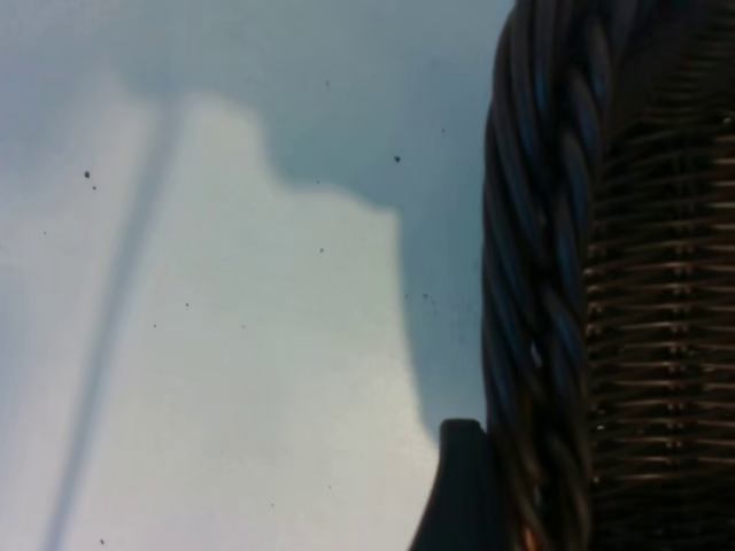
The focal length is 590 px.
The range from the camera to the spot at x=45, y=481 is 0.210 m.
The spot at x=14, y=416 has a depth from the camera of 0.206 m.
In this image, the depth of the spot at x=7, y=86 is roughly 0.186 m.
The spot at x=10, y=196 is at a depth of 0.192 m.
